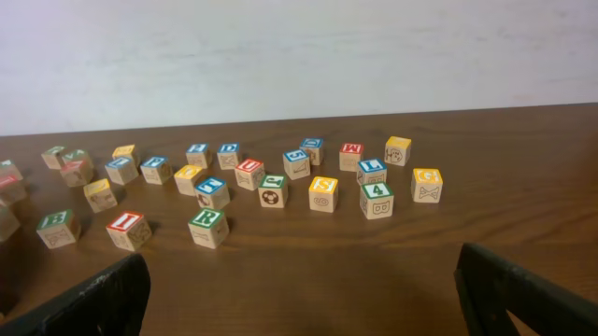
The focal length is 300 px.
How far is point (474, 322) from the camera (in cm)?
8.6
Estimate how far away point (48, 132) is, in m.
0.671
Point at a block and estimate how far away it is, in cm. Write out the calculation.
Position in the image: (129, 231)
Edge pixels: (115, 243), (144, 218)
Size in pixels = √((144 − 115)² + (243 − 218)²) = 38 px
Real size ≈ 4.2 cm
Depth = focal length × real size / size in pixels = 300 × 4.2 / 38 = 33.2 cm
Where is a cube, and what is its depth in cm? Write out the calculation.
Position in the image: (324, 185)
Edge pixels: (321, 210), (325, 177)
Size in pixels = √((325 − 321)² + (210 − 177)²) = 33 px
Real size ≈ 3.9 cm
Depth = focal length × real size / size in pixels = 300 × 3.9 / 33 = 35.5 cm
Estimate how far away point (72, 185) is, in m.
0.465
